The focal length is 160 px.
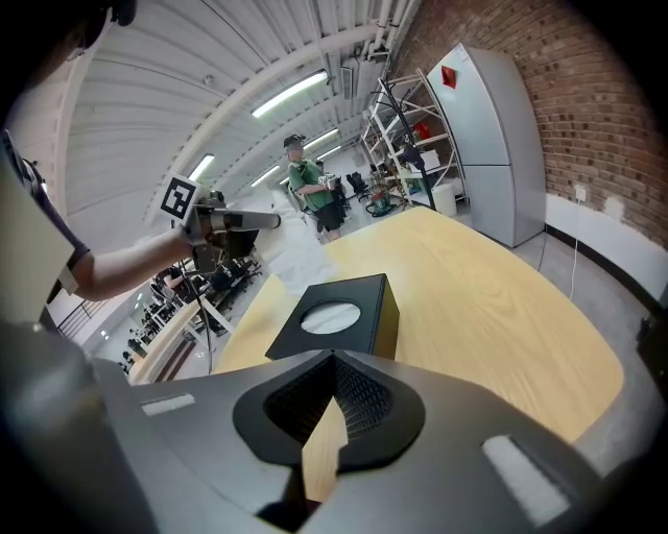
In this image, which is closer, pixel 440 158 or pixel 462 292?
pixel 462 292

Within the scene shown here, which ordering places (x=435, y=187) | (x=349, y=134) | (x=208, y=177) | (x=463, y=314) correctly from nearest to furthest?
(x=463, y=314) → (x=435, y=187) → (x=208, y=177) → (x=349, y=134)

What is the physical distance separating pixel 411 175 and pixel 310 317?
2.89m

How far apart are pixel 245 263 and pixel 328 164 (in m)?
4.33

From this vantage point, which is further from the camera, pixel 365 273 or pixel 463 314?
pixel 365 273

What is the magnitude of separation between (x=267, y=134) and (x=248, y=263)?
323.8 cm

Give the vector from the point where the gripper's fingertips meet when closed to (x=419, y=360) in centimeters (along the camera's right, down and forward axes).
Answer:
(9.7, 4.2, 3.8)

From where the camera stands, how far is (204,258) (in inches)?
8.23

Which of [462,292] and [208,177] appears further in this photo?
[208,177]

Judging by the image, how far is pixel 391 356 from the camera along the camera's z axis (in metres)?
0.15

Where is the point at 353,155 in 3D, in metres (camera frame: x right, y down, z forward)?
(0.665, -4.161, 4.936)

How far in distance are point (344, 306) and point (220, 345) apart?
8.800 feet

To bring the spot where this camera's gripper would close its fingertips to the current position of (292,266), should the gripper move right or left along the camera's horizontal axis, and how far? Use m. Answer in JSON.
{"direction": "left", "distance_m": 0.060}

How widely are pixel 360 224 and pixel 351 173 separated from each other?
311.4cm

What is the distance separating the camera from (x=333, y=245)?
1.819 feet

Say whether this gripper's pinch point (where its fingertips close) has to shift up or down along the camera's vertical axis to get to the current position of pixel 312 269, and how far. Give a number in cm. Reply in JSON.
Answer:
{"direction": "up", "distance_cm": 5.6}

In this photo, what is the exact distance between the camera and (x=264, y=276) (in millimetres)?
3586

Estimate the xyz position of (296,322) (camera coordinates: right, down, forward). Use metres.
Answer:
(-0.044, 0.060, 0.176)

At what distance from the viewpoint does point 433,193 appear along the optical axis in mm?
1717

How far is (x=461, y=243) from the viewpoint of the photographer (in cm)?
25.2

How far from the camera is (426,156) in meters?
1.75

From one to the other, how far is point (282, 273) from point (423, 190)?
126.97 inches

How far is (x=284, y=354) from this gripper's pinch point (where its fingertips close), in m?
0.07

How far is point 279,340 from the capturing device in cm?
16.3

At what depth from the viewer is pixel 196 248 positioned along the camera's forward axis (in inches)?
7.82

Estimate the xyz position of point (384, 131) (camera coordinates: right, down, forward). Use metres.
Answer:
(0.862, -2.419, 2.148)

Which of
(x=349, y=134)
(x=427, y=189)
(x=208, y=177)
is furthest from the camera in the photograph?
(x=349, y=134)
